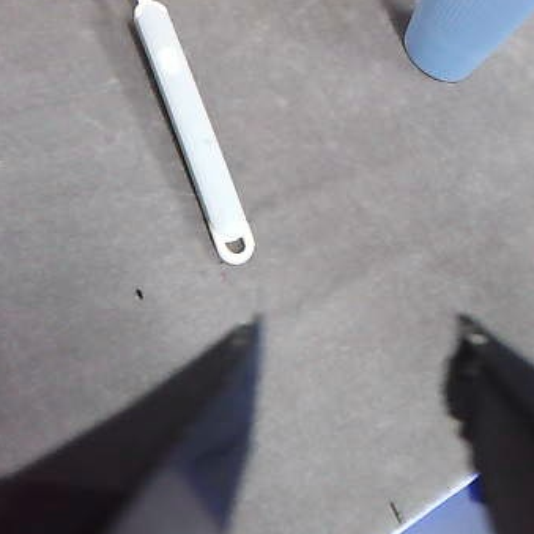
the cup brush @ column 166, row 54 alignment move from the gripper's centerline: Left 0.110 m; up 0.005 m.
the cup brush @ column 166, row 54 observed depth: 0.405 m.
